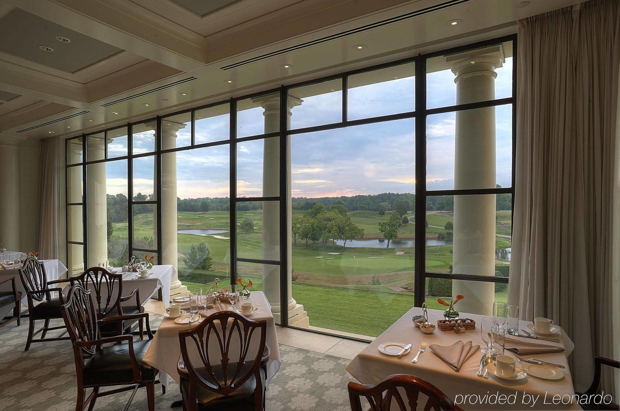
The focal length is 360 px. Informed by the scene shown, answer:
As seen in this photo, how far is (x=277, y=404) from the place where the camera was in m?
2.93

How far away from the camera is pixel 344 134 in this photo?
462 centimetres

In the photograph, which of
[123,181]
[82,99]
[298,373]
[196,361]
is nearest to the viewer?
[196,361]

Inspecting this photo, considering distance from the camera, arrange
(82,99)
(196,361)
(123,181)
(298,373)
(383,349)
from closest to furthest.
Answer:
(383,349)
(196,361)
(298,373)
(82,99)
(123,181)

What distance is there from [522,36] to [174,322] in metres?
3.76

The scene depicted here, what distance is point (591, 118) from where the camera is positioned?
2.92 metres

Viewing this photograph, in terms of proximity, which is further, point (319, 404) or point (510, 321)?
point (319, 404)

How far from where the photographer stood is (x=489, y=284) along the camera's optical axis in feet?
11.9

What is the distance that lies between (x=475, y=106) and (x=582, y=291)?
1.90 metres

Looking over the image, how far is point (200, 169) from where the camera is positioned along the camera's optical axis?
601cm

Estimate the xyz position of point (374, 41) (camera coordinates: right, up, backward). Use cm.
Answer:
(62, 160, -356)

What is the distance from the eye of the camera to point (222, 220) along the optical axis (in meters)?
5.69

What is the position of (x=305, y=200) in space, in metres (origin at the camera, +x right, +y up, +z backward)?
(-0.06, 0.06, -5.01)

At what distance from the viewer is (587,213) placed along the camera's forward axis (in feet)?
9.62

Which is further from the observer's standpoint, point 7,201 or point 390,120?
point 7,201

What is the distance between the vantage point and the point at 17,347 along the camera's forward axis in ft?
13.8

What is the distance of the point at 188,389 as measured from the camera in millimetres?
2301

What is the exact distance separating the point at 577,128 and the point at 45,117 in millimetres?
7843

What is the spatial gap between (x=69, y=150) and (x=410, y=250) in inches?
314

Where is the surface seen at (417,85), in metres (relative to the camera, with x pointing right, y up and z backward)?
(1.16, 1.30, -3.93)

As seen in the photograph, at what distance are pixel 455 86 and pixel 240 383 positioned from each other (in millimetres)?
3409

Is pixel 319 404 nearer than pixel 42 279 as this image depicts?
Yes

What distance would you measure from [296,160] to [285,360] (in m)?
2.54
